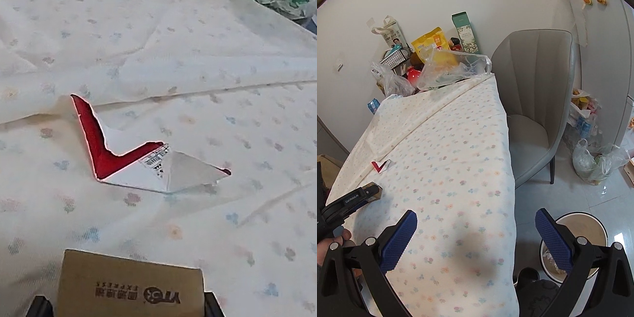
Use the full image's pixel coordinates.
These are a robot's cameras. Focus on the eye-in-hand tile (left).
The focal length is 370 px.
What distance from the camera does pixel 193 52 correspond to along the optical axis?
28.6 centimetres

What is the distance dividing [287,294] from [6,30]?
240mm

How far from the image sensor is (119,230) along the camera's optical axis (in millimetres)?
153

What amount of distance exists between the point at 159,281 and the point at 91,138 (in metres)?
0.085

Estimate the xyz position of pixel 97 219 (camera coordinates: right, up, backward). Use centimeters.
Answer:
(-2.6, -2.6, -15.4)

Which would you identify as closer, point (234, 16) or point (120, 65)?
point (120, 65)

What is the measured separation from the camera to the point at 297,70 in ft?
1.060

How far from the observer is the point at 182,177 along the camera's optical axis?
7.19 inches

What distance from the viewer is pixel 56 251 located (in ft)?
0.449

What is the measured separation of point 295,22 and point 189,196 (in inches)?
15.95

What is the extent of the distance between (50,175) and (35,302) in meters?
0.071

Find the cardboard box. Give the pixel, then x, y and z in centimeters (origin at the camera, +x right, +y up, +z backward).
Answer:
(131,303), at (-0.7, -4.2, -10.1)

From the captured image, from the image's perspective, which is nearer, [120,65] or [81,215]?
[81,215]

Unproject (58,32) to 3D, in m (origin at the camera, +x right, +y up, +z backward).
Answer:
(-0.071, 0.095, -0.251)

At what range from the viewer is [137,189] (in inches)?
6.78

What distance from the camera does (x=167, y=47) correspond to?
28.4 cm

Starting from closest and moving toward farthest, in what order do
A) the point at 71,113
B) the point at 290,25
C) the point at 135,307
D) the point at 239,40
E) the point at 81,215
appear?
1. the point at 135,307
2. the point at 81,215
3. the point at 71,113
4. the point at 239,40
5. the point at 290,25

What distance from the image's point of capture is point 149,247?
0.501ft
